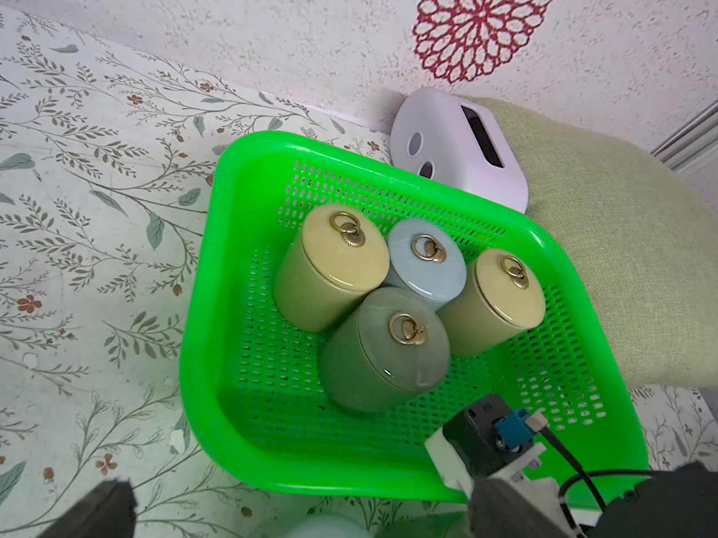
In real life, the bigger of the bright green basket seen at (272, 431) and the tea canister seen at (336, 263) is the bright green basket.
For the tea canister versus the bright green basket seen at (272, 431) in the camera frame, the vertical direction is up.
